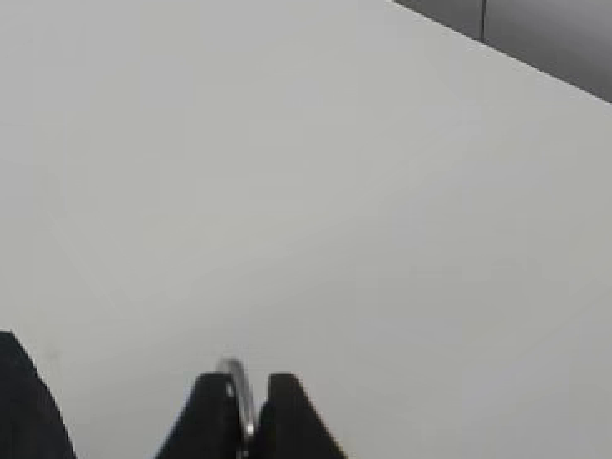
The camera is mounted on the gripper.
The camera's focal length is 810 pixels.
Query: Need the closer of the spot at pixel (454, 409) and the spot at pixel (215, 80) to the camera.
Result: spot at pixel (454, 409)
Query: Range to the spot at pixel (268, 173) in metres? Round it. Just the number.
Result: 0.45
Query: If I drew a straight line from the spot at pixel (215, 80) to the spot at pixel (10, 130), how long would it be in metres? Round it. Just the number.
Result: 0.13
